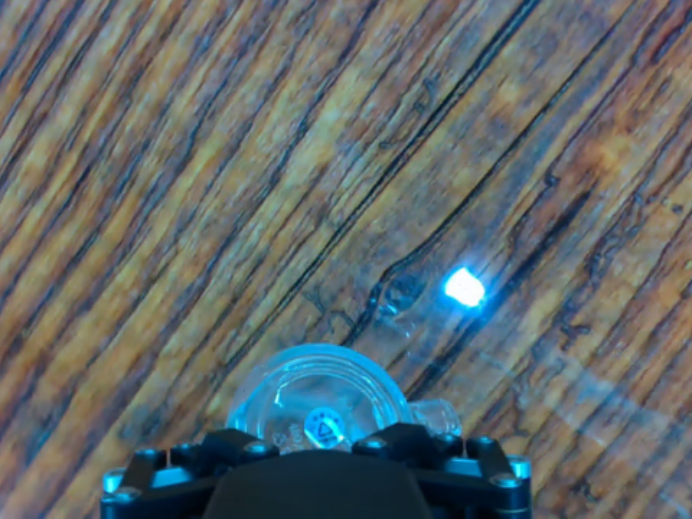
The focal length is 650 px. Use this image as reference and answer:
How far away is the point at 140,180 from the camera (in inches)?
14.21

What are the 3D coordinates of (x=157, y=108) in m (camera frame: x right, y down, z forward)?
(-0.103, -0.082, 0.354)

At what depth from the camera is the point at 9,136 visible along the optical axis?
0.354 metres

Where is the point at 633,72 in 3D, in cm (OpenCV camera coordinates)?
(15.5, -10.1, 36.1)

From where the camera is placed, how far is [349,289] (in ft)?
1.243

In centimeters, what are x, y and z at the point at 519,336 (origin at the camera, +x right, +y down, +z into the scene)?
(10.2, 4.6, 38.9)

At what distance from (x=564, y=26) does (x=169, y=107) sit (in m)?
0.216

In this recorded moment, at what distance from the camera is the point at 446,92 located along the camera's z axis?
1.176ft

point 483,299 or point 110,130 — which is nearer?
point 110,130

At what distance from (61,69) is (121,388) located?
18.4cm

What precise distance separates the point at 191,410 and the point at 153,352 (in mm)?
42

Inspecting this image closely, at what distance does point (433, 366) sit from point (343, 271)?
79 mm

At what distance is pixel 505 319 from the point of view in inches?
15.21

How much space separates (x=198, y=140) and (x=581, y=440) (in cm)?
29.0

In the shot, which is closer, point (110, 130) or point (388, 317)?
point (110, 130)

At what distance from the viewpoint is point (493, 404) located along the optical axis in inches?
15.62

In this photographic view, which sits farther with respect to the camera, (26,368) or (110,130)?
(26,368)

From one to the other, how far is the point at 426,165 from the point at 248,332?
14.1 centimetres

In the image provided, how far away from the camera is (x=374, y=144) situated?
363 millimetres

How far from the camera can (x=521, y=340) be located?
389mm

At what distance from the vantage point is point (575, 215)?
0.375 metres
